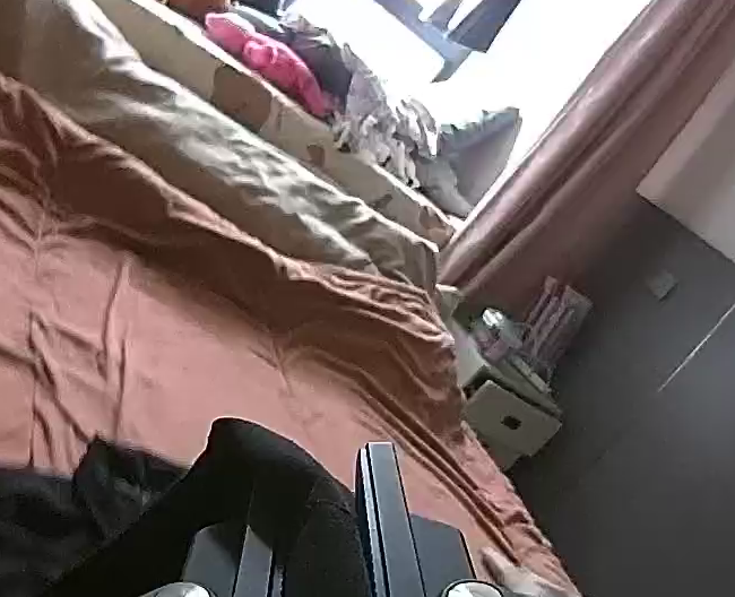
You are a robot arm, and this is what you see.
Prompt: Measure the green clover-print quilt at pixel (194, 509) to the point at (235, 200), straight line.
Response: not in view

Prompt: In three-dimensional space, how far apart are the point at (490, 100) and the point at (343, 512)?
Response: 2.57 m

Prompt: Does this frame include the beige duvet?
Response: yes

